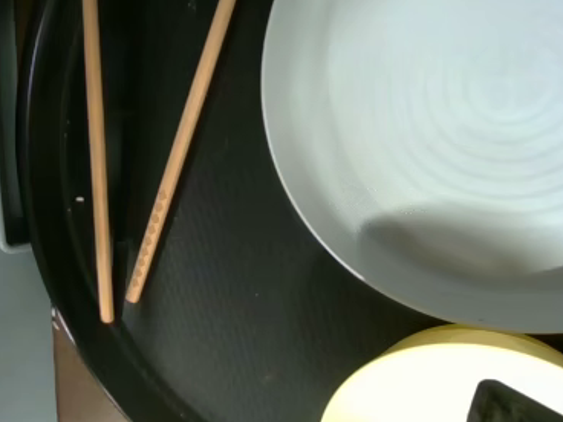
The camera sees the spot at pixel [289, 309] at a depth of 9.9 inches.
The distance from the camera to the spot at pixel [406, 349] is 7.4 inches.
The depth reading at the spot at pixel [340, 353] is 9.7 inches.
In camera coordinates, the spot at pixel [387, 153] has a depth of 8.6 inches.
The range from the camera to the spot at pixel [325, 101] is 8.7 inches.
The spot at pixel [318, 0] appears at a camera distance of 8.2 inches.
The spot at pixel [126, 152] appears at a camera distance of 10.5 inches.
